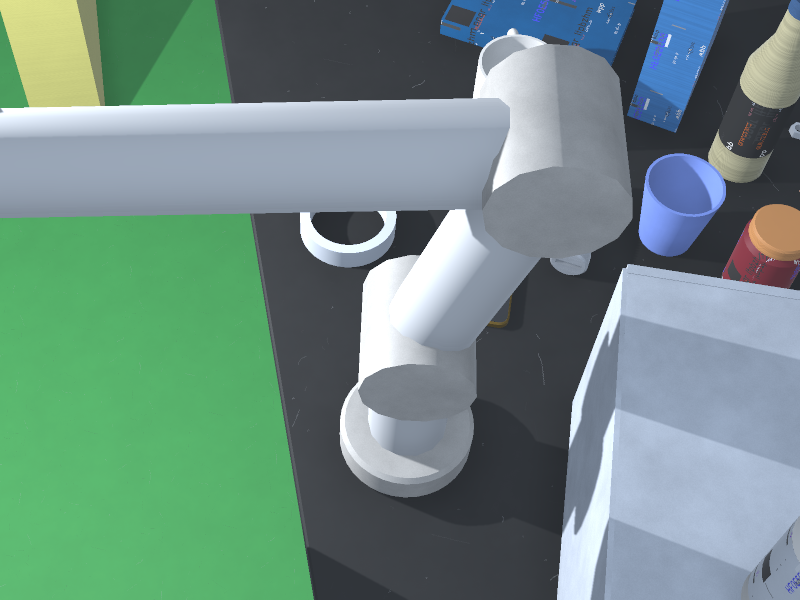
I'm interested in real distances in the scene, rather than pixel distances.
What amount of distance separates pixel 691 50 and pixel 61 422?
3.966 feet

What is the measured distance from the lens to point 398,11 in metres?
1.358

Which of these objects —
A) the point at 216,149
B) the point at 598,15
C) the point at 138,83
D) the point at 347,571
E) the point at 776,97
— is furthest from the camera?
the point at 138,83

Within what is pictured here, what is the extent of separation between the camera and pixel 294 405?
106.7 cm

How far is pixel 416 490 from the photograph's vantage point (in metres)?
1.008

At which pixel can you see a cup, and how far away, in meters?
[681, 194], 1.187 meters

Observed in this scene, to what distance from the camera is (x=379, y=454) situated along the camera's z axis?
1.006 meters

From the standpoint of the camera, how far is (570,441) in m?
1.055

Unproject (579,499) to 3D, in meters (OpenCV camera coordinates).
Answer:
(0.144, 0.160, 0.941)

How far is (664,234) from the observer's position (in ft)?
3.771

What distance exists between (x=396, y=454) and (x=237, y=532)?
0.888 m

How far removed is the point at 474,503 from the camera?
3.359ft

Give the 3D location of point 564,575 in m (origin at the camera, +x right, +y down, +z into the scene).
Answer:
(0.135, 0.225, 0.957)

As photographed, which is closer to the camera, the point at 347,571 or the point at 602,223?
the point at 602,223

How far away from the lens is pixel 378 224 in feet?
3.891

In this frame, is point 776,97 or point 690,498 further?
point 776,97

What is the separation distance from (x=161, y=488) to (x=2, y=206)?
47.58 inches

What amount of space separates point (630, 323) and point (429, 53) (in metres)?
0.554

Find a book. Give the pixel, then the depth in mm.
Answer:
[542, 22], 1330 mm
